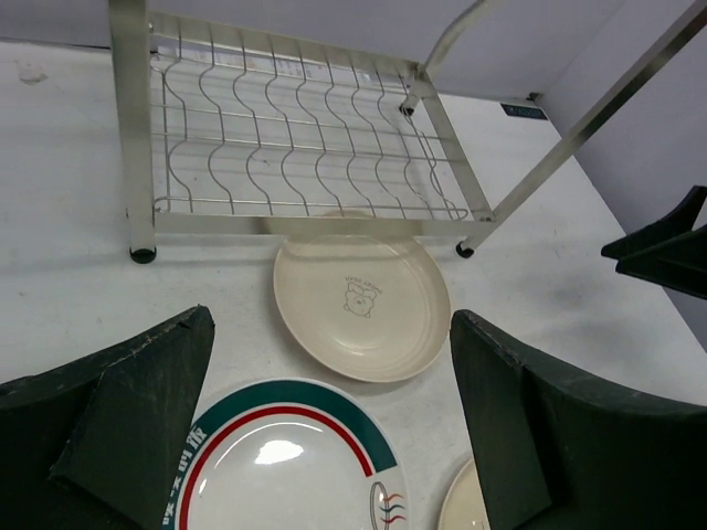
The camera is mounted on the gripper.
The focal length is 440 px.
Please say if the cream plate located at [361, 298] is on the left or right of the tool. Right.
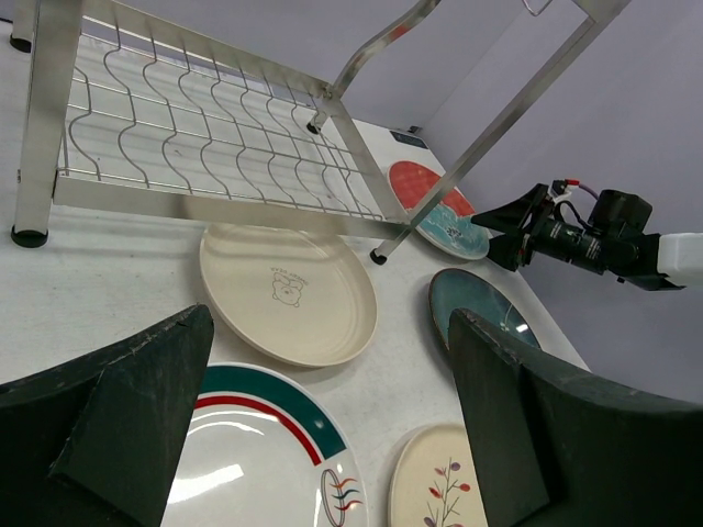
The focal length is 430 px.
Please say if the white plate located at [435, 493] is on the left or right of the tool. Right.
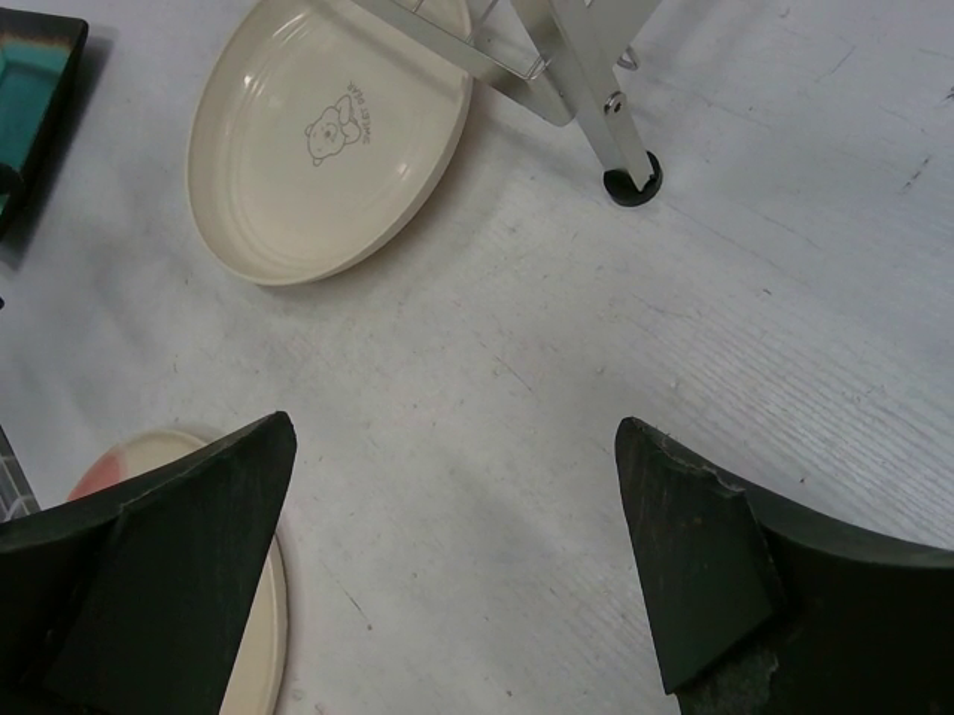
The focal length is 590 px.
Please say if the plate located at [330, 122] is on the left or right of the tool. Left.
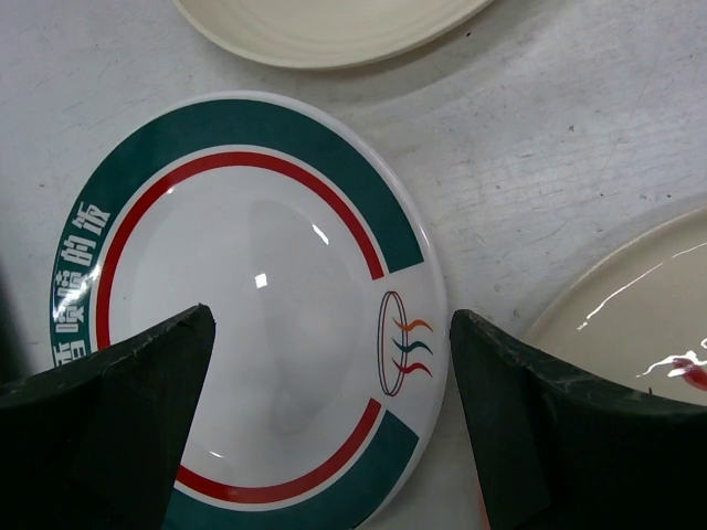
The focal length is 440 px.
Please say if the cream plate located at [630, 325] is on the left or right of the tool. Right.
